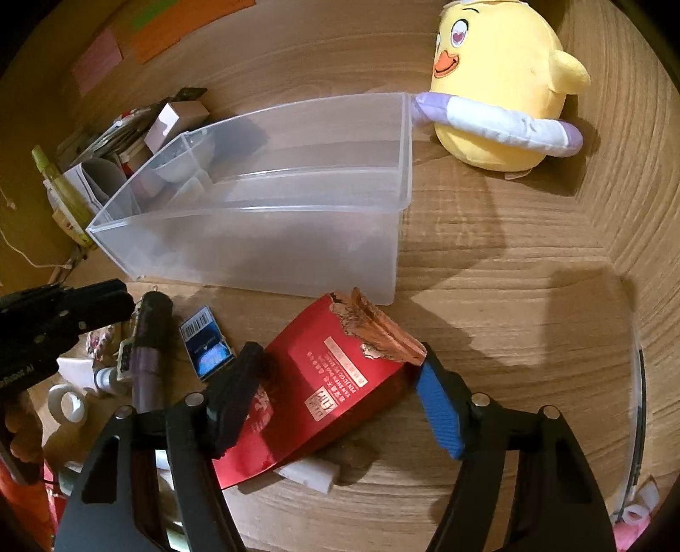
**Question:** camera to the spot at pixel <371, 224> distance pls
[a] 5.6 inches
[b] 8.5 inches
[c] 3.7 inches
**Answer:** [c] 3.7 inches

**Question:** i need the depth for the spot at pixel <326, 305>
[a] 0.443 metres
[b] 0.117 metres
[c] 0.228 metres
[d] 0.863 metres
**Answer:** [b] 0.117 metres

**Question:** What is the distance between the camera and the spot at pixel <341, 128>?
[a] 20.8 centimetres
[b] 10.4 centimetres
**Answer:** [a] 20.8 centimetres

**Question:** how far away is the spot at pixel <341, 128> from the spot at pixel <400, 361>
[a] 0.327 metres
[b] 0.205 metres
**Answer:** [b] 0.205 metres

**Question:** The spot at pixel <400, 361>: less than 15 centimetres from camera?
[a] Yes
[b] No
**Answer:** [a] Yes

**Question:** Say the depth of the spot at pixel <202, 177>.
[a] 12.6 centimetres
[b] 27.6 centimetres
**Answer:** [b] 27.6 centimetres

